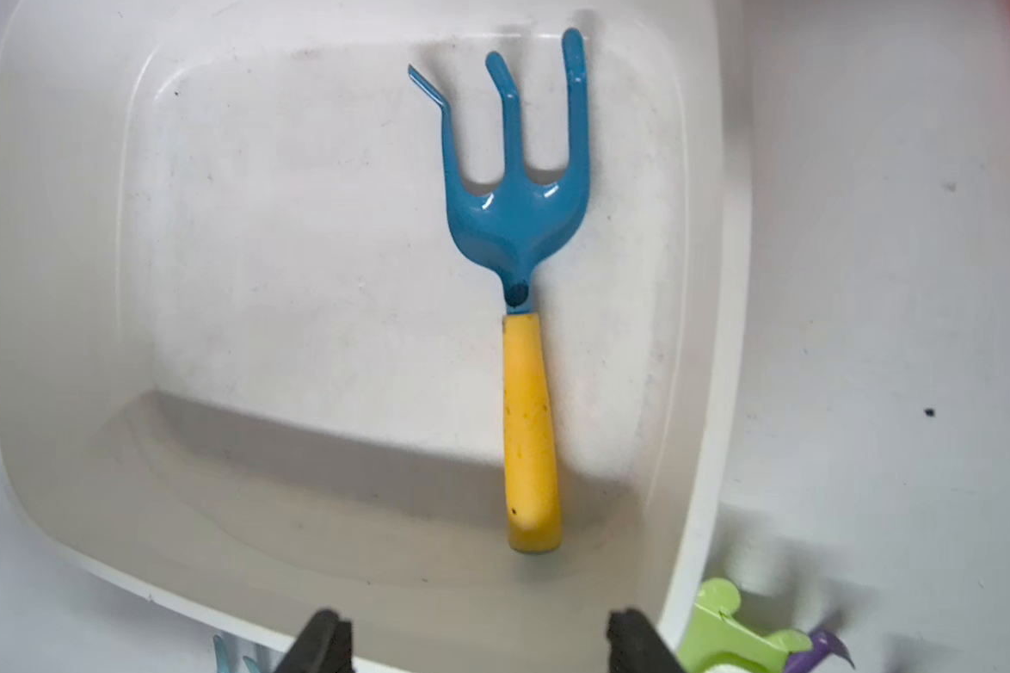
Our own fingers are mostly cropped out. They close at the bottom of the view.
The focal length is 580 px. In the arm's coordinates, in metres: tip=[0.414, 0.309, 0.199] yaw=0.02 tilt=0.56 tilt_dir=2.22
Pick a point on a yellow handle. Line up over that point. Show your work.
Yellow handle: pixel (529, 427)
Where the gripper would land: (615, 418)
Offset right in the image ~ -0.035 m
Offset up in the image ~ -0.002 m
Image right, in the arm's axes = (cos(yaw), sin(yaw)) = (cos(0.02), sin(0.02)) = (1.000, 0.020)
Image up, in the arm's axes = (-sin(yaw), cos(yaw)) = (-0.020, 1.000)
Move = offset right * image right + offset up * image up = -0.035 * (1.000, 0.020) + (-0.002) * (-0.020, 1.000) = (-0.035, -0.003) m
New position = tip + move = (0.414, 0.309) + (-0.035, -0.003) = (0.379, 0.306) m
Length of the move = sqrt((-0.035)**2 + (-0.003)**2) = 0.035 m
Lined up already (within 0.02 m)? 0.035 >= 0.02, so no
